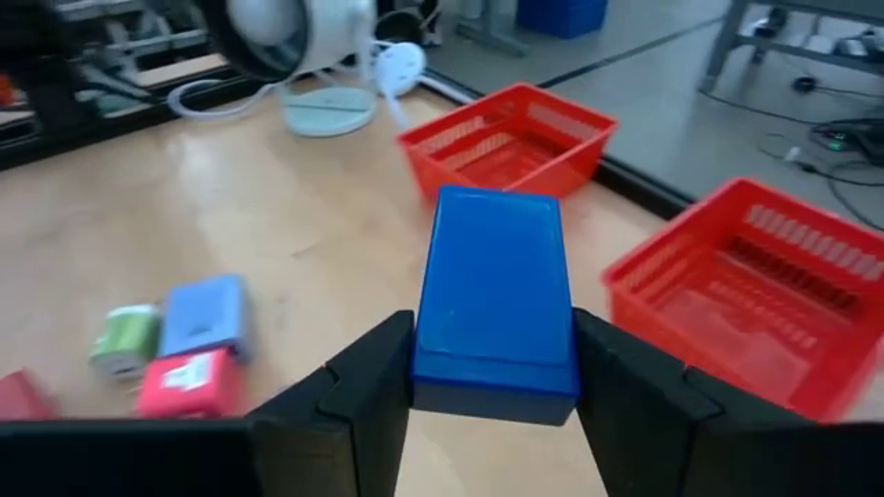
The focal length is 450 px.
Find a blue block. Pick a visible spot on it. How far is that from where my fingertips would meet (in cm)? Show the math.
Where the fingertips would meet: pixel (487, 325), depth ≈ 10.9 cm
Blue block: pixel (495, 356), depth ≈ 8.5 cm
Forward = object depth - fingertip depth = 8.5 - 10.9 = -2.4 cm
Right of the fingertips ≈ -0.1 cm
Down from the fingertips ≈ 0.2 cm
Total distance = sqrt(forward^2 + right^2 + down^2) = sqrt((-2.4)^2 + (-0.1)^2 + 0.2^2) = 2.4 cm
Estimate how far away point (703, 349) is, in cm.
21.2
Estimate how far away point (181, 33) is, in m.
1.747
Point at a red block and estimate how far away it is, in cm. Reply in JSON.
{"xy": [191, 387], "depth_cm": 22.5}
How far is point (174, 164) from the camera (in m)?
0.439
